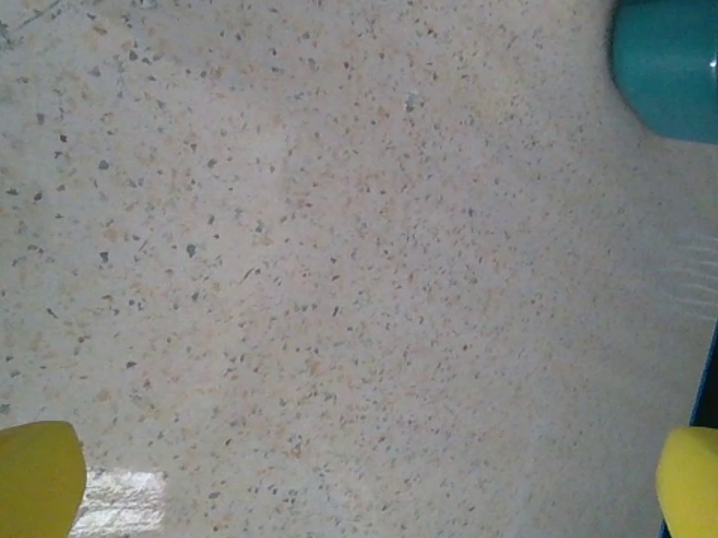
For the arm to point straight at the teal container at x=699, y=36, its up/down shift in the gripper's own frame is 3 cm up.
I need to move sideways to line up with the teal container at x=699, y=36, and the move is 18 cm to the right.
The gripper's remaining advance to be level with the teal container at x=699, y=36 is 27 cm.
